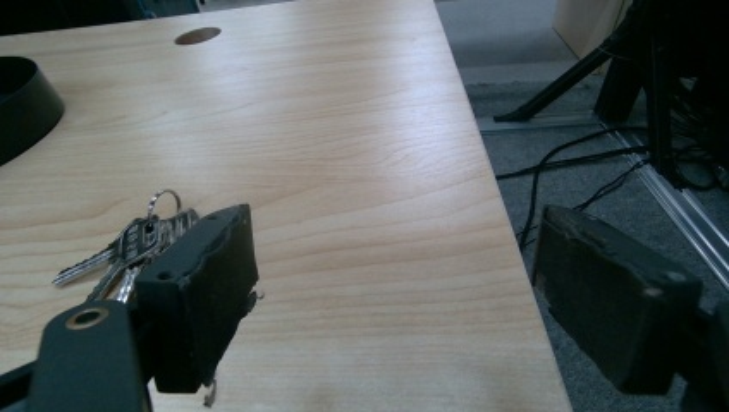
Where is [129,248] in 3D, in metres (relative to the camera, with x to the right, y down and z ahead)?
(-0.106, 0.019, 0.168)

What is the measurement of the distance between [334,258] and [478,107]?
1472 millimetres

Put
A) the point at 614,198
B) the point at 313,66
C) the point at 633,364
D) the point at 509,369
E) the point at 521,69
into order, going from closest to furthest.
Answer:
the point at 633,364 → the point at 509,369 → the point at 313,66 → the point at 614,198 → the point at 521,69

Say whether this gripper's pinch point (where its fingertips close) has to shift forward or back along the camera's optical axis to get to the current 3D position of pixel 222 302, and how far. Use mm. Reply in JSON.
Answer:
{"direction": "back", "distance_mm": 35}

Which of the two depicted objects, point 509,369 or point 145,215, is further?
point 145,215

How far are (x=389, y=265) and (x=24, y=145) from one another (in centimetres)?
27.7

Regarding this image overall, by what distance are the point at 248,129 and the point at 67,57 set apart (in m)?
0.304

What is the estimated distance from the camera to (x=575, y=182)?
3.707ft

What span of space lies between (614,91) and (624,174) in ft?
1.074

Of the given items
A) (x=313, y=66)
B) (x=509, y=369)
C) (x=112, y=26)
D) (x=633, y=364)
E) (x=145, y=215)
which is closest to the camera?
(x=633, y=364)

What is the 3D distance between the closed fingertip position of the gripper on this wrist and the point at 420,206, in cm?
6.7

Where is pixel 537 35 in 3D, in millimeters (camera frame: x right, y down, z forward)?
(712, -701, 1525)

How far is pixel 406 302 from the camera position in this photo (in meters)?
0.141

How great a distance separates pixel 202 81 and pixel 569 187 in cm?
110.5

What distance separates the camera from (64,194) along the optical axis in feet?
0.712

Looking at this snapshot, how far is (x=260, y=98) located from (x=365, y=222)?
0.153 meters

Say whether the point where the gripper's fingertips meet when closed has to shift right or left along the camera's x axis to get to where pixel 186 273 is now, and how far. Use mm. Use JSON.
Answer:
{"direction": "left", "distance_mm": 41}

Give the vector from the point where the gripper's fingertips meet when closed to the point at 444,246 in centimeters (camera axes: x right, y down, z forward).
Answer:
(2.5, 1.1, 4.6)

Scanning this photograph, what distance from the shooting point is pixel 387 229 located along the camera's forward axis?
0.169 metres

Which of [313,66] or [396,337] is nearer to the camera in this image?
[396,337]

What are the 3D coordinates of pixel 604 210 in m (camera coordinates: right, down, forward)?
(0.673, 0.013, 1.039)

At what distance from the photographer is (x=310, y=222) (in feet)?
0.583

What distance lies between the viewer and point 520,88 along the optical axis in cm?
155.9

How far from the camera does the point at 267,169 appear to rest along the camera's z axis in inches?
8.32

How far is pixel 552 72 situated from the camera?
5.170 ft

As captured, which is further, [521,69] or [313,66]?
[521,69]

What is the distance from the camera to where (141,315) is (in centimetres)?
6.6
